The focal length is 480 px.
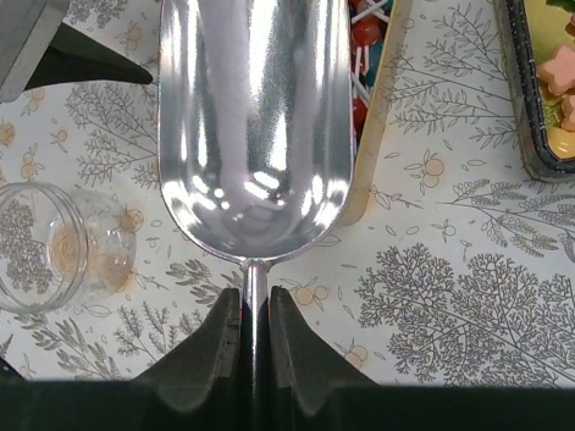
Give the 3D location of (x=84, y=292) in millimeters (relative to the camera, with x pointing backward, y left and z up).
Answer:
(-341, 148, -56)

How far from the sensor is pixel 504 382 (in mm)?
257

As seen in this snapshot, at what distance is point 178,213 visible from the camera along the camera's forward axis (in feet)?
0.44

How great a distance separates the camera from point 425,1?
0.28m

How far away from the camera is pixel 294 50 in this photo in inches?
5.21

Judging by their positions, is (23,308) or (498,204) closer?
(498,204)

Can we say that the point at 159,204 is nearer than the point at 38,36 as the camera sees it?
No

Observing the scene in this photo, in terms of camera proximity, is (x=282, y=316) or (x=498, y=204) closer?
(x=282, y=316)

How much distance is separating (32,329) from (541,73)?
0.38m

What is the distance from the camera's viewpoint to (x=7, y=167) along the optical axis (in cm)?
37.1

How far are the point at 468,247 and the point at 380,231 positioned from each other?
48 millimetres

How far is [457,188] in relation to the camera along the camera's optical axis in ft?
0.89

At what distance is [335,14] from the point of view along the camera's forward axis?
0.462 ft

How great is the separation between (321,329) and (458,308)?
0.08 m

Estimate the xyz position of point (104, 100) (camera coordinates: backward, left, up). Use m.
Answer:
(-0.347, 0.134, 0.084)

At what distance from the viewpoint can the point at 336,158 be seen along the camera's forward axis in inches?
5.36

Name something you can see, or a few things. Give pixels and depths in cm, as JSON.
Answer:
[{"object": "lollipop tin", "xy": [385, 99], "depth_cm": 28.6}, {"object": "metal scoop", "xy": [253, 99], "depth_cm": 12.9}]

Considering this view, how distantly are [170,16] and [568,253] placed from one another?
0.743ft
